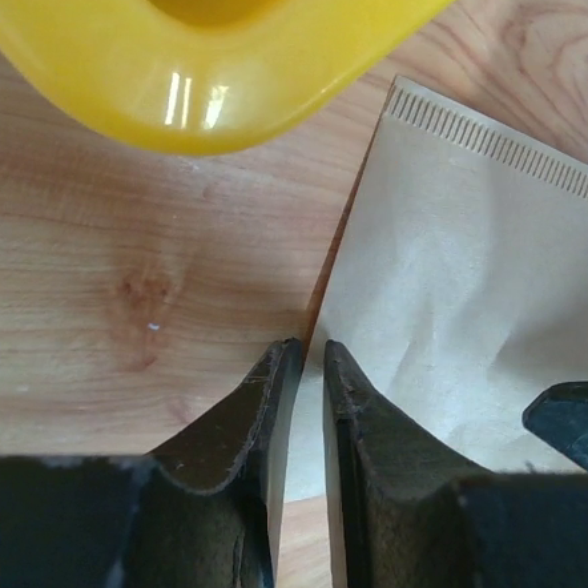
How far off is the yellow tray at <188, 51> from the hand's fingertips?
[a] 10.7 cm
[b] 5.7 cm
a
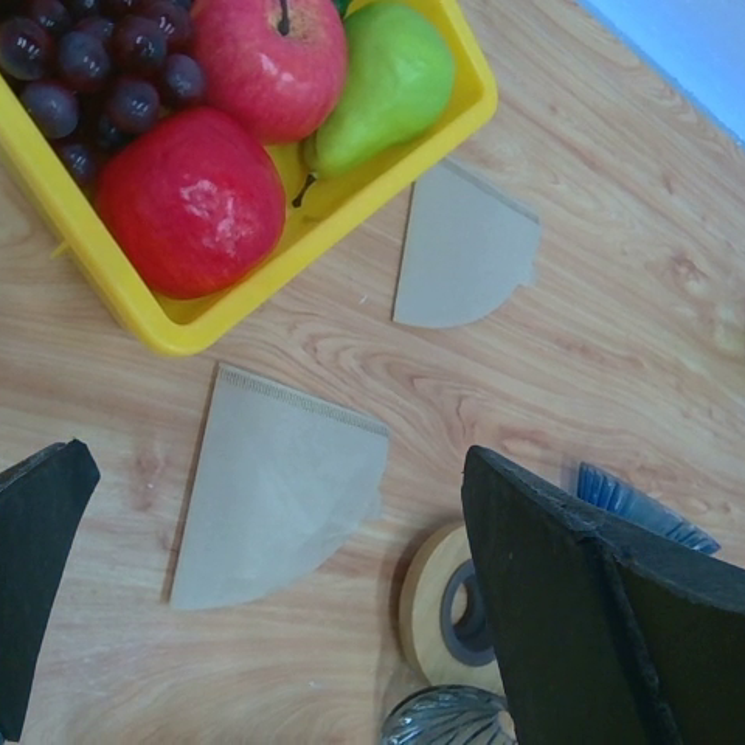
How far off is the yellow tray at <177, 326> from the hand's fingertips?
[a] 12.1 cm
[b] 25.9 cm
a
